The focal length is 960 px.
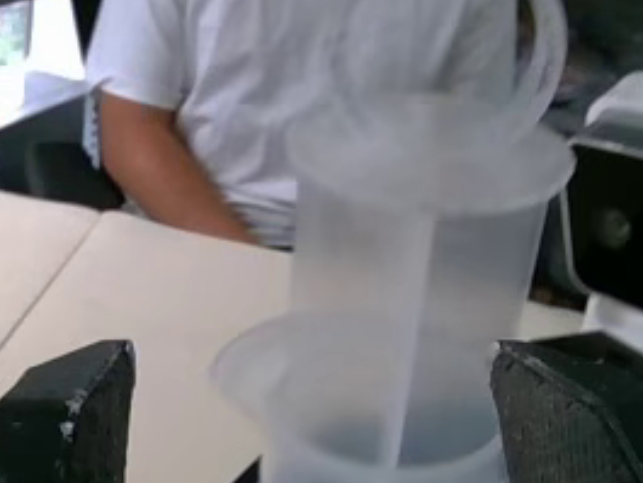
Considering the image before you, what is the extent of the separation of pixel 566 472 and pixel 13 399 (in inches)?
1.85

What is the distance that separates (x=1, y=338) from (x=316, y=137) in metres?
0.419

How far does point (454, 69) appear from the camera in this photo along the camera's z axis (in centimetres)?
101.5

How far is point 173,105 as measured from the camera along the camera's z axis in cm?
99.0

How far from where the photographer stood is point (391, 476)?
5.62 inches

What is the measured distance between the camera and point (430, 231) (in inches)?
5.35

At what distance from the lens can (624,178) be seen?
7.20 inches

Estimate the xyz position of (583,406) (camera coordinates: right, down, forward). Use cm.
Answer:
(2.2, 1.4, 8.2)

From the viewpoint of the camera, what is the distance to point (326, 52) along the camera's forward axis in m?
0.990

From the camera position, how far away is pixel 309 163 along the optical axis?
14.2cm

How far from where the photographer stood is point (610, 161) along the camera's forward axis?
0.607 feet

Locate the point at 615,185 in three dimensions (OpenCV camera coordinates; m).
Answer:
(0.054, -0.010, 0.184)

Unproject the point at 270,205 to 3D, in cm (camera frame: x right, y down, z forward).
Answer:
(-5.5, -3.8, 102.4)

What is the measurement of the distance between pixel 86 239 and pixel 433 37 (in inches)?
19.24

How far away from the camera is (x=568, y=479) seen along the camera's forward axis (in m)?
0.082

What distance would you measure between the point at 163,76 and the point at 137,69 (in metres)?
0.028
